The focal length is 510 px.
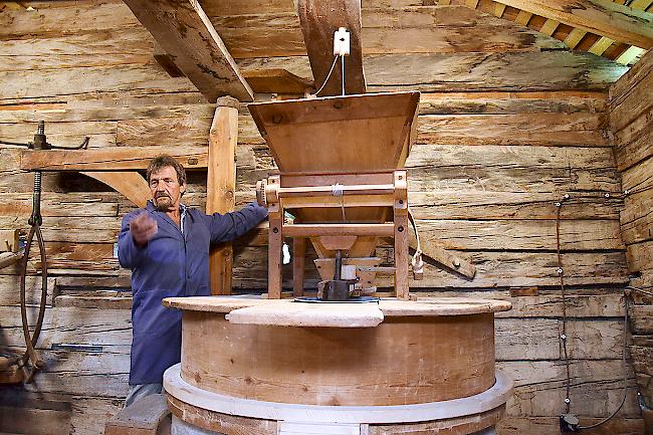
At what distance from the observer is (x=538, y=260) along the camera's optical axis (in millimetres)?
3338

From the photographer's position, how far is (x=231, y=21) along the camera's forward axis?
3766 millimetres

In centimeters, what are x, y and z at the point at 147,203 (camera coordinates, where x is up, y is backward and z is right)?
(9, -330, -116)

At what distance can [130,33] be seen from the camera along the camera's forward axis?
388 centimetres

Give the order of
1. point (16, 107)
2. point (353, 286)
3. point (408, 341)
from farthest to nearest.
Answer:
1. point (16, 107)
2. point (353, 286)
3. point (408, 341)

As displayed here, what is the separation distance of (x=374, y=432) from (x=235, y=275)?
6.38ft

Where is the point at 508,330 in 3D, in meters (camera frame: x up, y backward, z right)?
(-0.72, -3.28, 1.17)

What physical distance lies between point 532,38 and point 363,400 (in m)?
2.90

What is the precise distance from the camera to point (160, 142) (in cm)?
369

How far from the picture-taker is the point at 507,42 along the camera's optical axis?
3.58 m

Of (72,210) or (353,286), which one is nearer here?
(353,286)

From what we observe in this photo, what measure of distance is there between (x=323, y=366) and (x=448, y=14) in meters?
2.83

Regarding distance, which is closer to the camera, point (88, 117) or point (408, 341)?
point (408, 341)

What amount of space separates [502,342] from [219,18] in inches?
119

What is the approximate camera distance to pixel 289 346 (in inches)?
72.2

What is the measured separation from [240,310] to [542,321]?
93.5 inches

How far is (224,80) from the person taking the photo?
3318 mm

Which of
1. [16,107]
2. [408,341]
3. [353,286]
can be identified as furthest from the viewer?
[16,107]

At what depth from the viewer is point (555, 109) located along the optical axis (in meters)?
3.48

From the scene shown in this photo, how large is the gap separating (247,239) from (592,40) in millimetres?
2670

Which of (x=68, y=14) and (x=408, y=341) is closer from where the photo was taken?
(x=408, y=341)

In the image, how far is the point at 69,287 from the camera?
363 centimetres

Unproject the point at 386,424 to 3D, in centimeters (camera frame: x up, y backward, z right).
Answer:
(-71, -175, 20)
